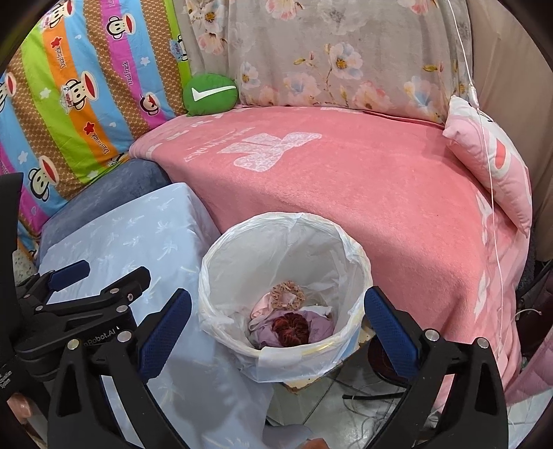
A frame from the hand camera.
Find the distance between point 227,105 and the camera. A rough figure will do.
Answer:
Roughly 111 centimetres from the viewpoint.
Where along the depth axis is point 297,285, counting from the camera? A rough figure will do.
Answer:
Its depth is about 47 centimetres.
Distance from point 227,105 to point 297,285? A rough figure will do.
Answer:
They're about 115 centimetres apart.
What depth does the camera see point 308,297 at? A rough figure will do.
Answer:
It's roughly 46 centimetres from the lens.
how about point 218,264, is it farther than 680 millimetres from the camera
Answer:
No
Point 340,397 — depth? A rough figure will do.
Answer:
About 67 centimetres.
